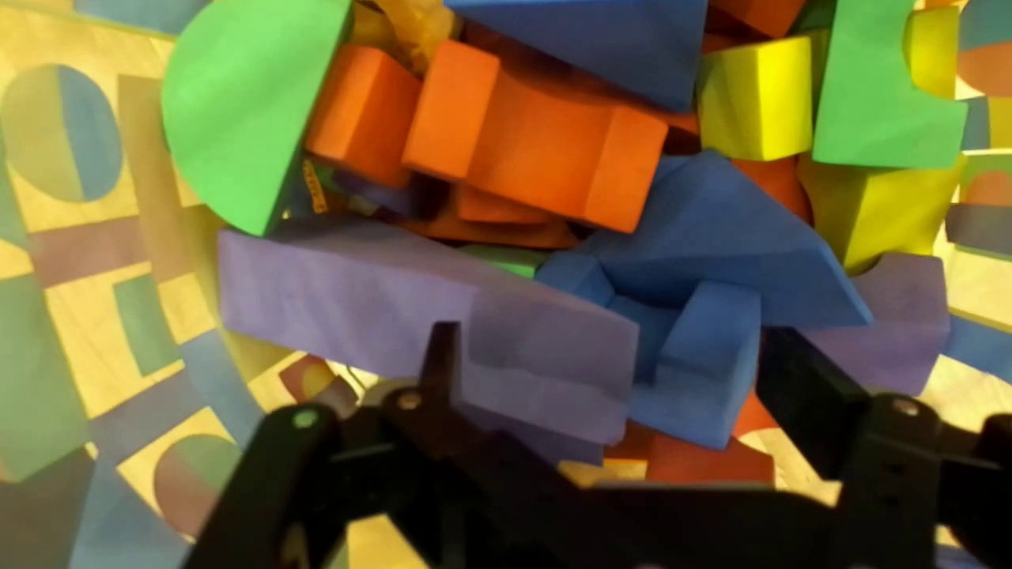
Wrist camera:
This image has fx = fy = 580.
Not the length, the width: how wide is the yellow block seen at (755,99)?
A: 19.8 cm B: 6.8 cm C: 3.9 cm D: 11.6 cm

C

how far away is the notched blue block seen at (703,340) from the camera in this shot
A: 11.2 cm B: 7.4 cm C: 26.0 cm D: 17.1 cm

D

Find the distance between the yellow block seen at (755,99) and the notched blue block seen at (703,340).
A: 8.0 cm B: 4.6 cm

A

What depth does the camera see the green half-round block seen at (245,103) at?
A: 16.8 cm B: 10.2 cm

A

